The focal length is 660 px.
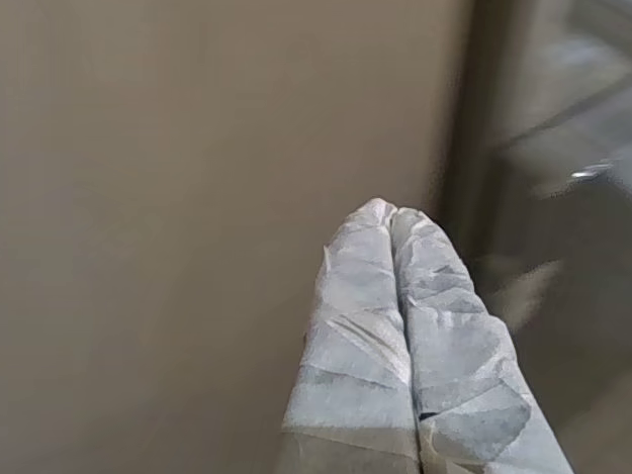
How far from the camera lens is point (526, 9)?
53.4 cm

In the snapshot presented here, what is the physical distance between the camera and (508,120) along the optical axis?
0.61 metres

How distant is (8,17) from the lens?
0.915 ft

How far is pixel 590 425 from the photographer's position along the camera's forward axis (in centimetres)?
106.9

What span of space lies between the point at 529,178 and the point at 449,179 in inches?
3.07

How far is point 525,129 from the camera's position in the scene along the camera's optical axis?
625 millimetres

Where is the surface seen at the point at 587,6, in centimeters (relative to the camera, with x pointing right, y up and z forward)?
(24.2, 20.5, 58.7)

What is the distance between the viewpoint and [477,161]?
64.8cm

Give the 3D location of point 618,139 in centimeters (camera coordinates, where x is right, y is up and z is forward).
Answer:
(28.7, 9.2, 61.9)

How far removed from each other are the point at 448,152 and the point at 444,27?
16.0cm

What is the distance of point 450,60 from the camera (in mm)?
533

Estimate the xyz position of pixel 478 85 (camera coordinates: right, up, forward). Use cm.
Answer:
(14.7, 13.7, 59.7)

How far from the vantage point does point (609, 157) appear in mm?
610

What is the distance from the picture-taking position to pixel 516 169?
63.5cm
